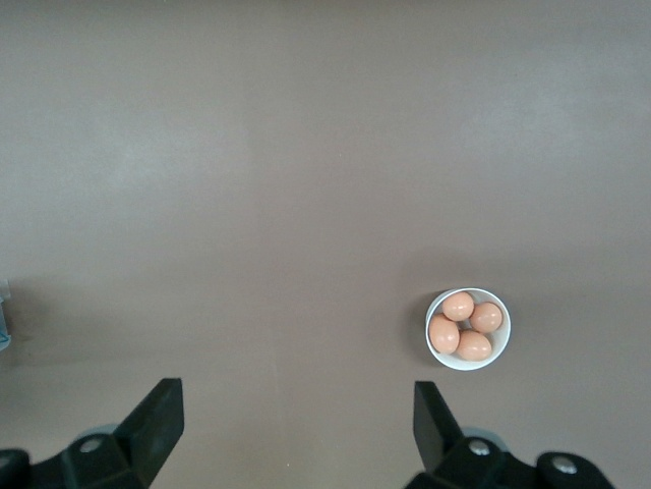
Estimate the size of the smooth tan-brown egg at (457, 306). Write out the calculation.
Real span ≈ 4.3 cm
Edge pixels: (442, 306), (473, 306)
Span in the image = 473 - 442 = 31 px
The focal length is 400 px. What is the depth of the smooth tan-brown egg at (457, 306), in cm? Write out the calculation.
Depth = focal length * real span / span in the image = 400 * 4.3 / 31 = 55.5 cm
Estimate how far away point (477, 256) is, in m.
0.573
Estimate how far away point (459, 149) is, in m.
0.551
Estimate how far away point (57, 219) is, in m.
0.557
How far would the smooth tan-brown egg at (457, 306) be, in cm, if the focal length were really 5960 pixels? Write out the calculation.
Depth = focal length * real span / span in the image = 5960 * 4.3 / 31 = 826.7 cm
